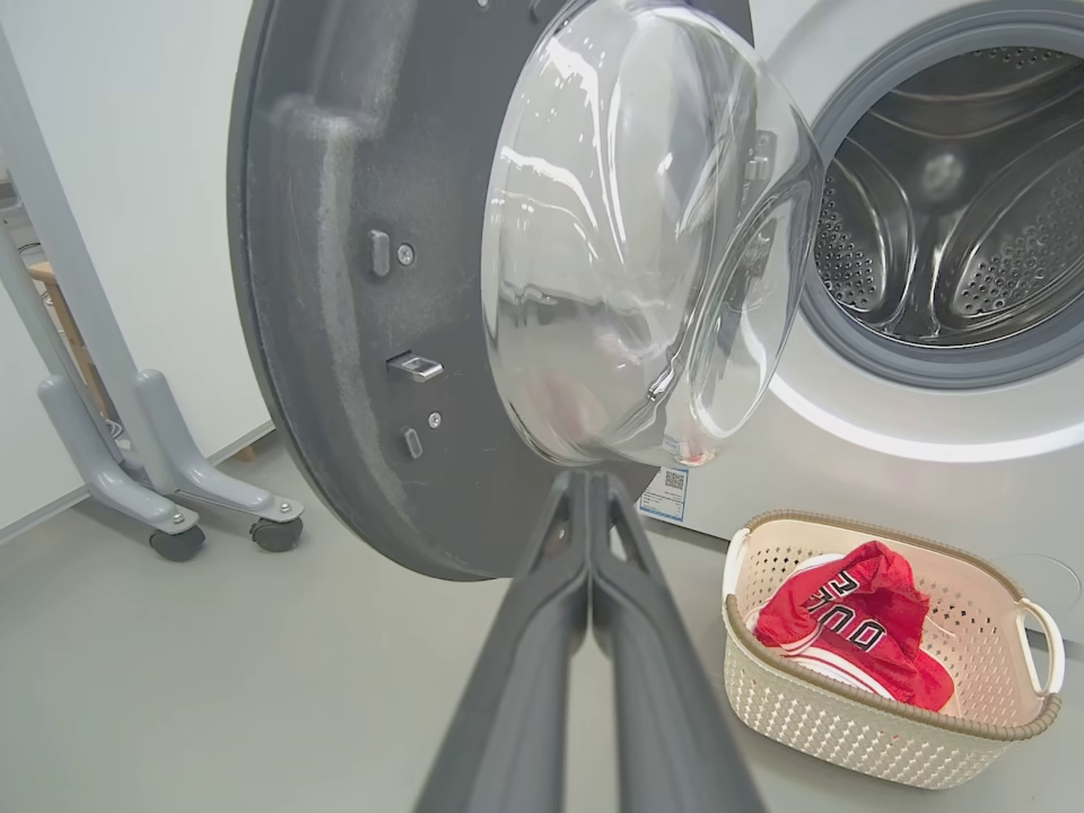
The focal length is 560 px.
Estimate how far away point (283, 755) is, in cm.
51.4
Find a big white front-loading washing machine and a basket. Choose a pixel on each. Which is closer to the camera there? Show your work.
Big white front-loading washing machine: at (1047, 357), depth ~ 50.6 cm
Basket: at (882, 737), depth ~ 44.1 cm
Comparison: 44.1 < 50.6
Answer: basket
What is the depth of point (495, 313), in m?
0.26
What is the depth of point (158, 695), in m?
0.56
